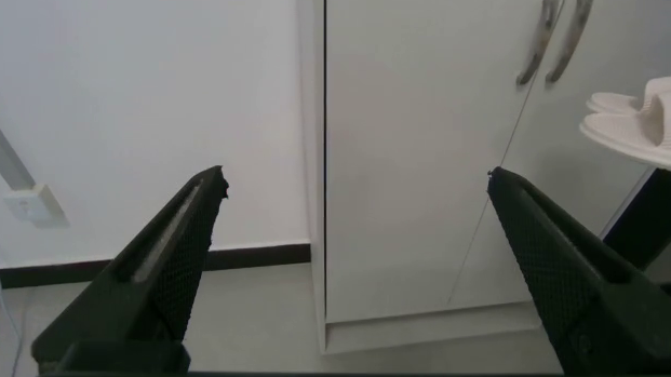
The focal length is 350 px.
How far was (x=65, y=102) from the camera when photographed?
0.66 m

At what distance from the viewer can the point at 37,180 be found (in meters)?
0.74

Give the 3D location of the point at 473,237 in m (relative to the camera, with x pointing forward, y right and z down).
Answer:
(0.633, 0.247, 0.087)

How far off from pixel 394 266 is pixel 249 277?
47.9cm

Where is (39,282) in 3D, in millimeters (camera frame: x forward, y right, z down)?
(892, -776, 246)

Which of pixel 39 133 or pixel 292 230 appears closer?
pixel 39 133

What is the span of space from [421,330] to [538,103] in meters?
0.61

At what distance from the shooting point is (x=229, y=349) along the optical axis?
0.82 meters

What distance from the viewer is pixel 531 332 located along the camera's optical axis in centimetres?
89.4

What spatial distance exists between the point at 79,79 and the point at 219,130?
0.27 metres

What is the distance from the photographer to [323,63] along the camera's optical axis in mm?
389

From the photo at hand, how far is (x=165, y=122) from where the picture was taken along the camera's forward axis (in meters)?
0.72

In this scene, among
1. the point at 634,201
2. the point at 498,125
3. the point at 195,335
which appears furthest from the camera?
the point at 195,335

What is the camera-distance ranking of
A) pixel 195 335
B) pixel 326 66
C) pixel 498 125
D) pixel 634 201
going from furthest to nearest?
pixel 195 335
pixel 634 201
pixel 498 125
pixel 326 66

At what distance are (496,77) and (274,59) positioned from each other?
1.357ft

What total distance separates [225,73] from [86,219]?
1.638ft

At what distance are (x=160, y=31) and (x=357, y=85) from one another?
1.412ft

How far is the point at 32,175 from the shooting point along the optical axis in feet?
2.40

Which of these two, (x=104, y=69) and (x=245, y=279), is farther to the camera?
(x=245, y=279)

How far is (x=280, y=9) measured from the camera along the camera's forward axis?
633mm

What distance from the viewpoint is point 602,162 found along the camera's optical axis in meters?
0.56

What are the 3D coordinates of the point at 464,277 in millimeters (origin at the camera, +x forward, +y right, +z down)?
(712, 259, 180)

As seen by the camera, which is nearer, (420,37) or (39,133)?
(420,37)
